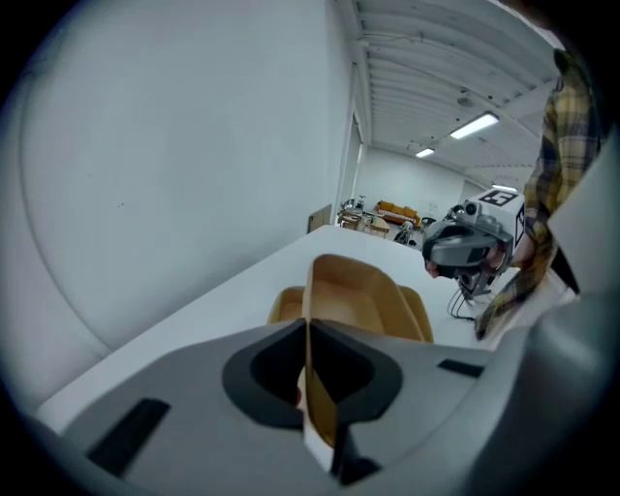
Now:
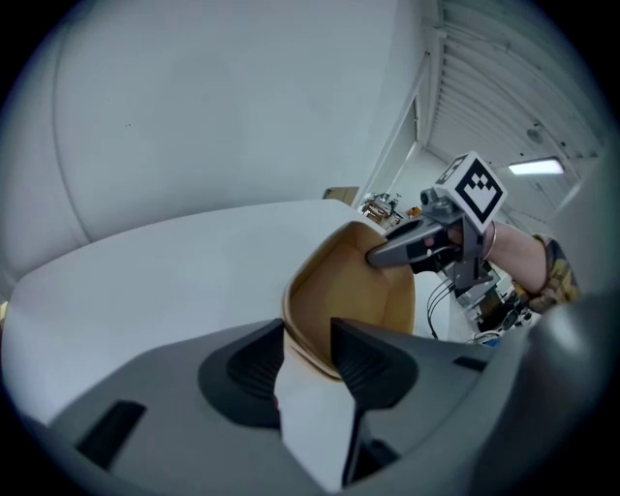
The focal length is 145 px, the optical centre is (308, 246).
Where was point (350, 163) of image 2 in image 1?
[320, 186]
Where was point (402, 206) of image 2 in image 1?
[369, 205]
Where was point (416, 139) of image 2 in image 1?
[361, 142]
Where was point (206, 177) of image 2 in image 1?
[214, 243]
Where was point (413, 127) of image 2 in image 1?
[356, 132]
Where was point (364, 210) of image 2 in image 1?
[340, 222]
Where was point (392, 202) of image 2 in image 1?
[359, 205]
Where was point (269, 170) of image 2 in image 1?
[264, 218]
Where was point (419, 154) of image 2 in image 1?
[368, 153]
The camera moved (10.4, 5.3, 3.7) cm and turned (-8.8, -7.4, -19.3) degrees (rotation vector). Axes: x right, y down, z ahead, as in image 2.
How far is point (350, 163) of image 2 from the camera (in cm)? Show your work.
Same point in image 1: (320, 186)
Lens distortion: too large to triangulate
Depth ≈ 92.1 cm
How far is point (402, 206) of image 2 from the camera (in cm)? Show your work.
Same point in image 1: (369, 205)
Lens distortion: too large to triangulate
Depth ≈ 431.0 cm
